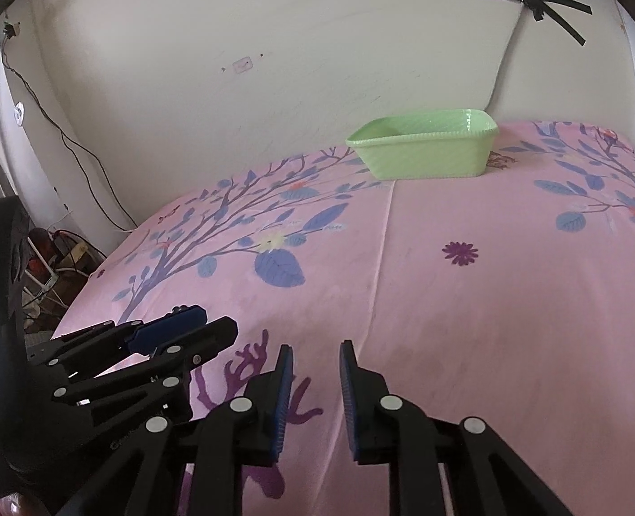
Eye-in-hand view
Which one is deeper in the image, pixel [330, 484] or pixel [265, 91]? pixel [265, 91]
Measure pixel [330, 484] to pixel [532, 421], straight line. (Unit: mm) 96 millimeters
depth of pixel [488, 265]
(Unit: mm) 156 millimeters
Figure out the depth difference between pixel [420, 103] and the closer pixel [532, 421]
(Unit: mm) 291 millimeters
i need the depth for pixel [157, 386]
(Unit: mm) 84 millimeters
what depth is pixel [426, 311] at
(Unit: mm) 148 millimeters
